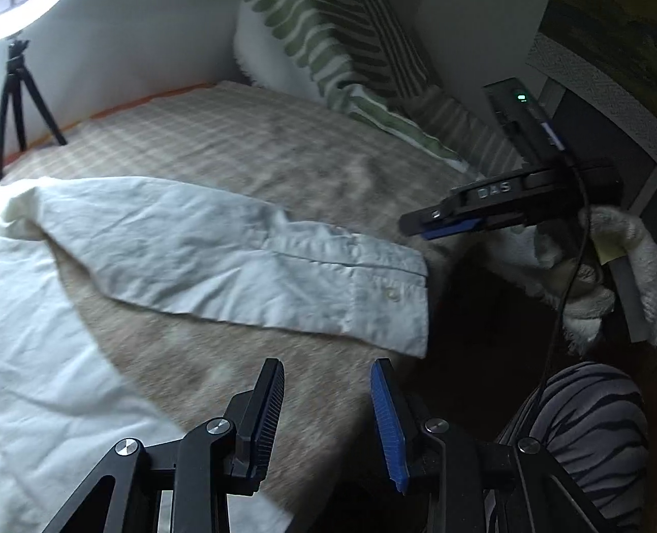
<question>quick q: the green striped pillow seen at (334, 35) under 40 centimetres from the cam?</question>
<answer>No.</answer>
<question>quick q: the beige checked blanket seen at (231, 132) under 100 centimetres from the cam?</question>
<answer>Yes.</answer>
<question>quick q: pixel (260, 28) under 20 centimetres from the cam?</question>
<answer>No.</answer>
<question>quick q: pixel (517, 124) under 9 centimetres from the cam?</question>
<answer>No.</answer>
